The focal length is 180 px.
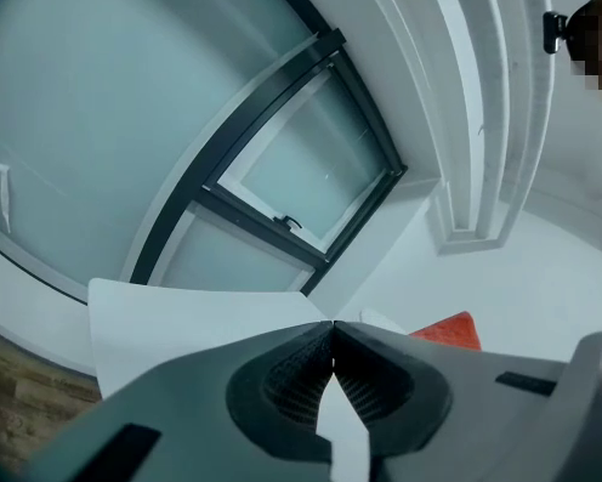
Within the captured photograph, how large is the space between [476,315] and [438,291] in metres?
0.384

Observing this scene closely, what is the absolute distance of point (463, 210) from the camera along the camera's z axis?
118.7 centimetres

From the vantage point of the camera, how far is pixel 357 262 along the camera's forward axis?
1019mm

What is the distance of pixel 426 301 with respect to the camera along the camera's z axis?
4.522ft

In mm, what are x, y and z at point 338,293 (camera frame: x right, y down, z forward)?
(208, 304, 1024)

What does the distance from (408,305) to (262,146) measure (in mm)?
1712

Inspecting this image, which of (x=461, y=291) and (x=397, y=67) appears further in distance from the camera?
(x=461, y=291)

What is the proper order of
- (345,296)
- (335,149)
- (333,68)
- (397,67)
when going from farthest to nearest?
(345,296)
(335,149)
(333,68)
(397,67)

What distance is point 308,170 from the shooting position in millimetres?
869

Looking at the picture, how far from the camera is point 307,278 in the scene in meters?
1.203

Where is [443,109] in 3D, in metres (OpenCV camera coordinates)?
(0.712, -0.677, 0.630)

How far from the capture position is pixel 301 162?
0.833m

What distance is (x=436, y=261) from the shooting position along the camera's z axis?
1.452 m

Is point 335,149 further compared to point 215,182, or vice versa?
point 335,149

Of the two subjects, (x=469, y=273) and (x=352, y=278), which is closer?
(x=352, y=278)

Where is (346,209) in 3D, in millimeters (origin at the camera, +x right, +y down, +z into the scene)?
(278, -194, 1087)

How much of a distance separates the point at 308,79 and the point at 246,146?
0.385 m

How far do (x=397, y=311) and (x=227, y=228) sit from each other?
1.535m

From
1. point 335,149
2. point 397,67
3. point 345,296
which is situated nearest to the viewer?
point 397,67

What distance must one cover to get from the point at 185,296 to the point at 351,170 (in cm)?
95.8

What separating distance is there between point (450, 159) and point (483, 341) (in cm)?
142.5

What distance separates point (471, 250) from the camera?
1.249m

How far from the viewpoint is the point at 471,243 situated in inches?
49.87
